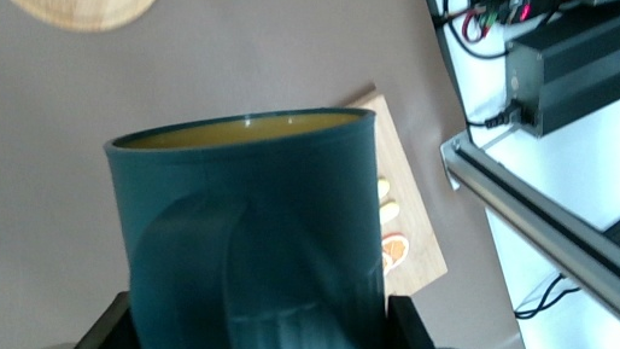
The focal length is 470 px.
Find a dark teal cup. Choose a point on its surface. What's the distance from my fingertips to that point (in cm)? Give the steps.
Where the fingertips would meet: pixel (265, 325), depth ≈ 16.4 cm
Dark teal cup: pixel (249, 213), depth ≈ 10.3 cm
Ahead = object depth - fingertip depth = 10.3 - 16.4 = -6.1 cm
Right of the fingertips ≈ 0.0 cm
Down from the fingertips ≈ -4.8 cm
Straight-line distance = √(ahead² + right² + down²) = √((-6.1)² + 0.0² + (-4.8)²) = 7.8 cm
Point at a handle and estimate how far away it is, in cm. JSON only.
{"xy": [179, 259], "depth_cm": 9.8}
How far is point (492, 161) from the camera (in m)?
0.550
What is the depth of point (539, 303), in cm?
84.6
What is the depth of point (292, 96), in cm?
48.3
